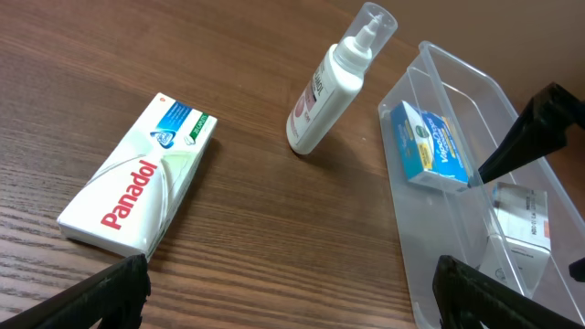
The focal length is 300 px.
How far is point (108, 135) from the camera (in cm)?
22.5
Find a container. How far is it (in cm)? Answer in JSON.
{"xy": [448, 223], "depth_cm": 24.8}
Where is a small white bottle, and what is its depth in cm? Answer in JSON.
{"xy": [334, 87], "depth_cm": 23.3}
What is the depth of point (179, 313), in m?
0.182
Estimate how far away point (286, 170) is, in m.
0.283
